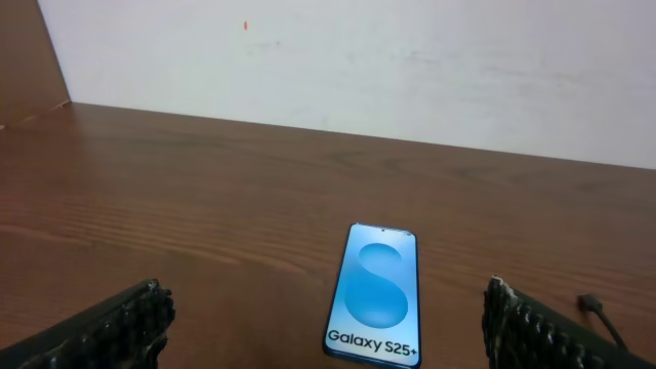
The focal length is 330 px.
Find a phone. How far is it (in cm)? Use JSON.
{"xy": [378, 292], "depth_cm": 29.7}
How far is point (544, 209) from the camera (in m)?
0.45
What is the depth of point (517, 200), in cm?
46.3
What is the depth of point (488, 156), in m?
0.58
